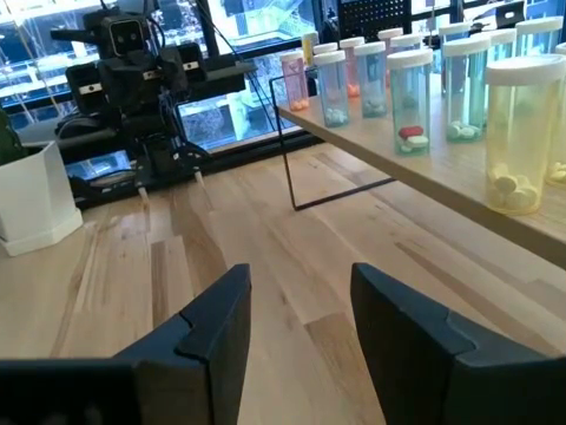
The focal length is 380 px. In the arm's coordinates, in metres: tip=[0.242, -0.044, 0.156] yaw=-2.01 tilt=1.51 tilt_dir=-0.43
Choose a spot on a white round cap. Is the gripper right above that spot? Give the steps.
White round cap: pixel (524, 70)
Going straight down, the gripper lands: below the image
Gap right in the image ≈ 0.091 m
Gap up in the image ≈ 0.057 m
Image right, in the arm's axes = (cos(yaw), sin(yaw)) = (cos(-2.01), sin(-2.01)) = (-0.425, -0.905)
Image up, in the arm's axes = (-sin(yaw), cos(yaw)) = (0.905, -0.425)
Move = gap right * image right + gap up * image up = 0.091 * (-0.425, -0.905) + 0.057 * (0.905, -0.425) = (0.013, -0.107) m
New position = tip + move = (0.242, -0.044) + (0.013, -0.107) = (0.255, -0.151) m
Length of the move = sqrt(0.013^2 + (-0.107)^2) = 0.108 m
Lined up (within 0.02 m)? 0.108 >= 0.02, so no
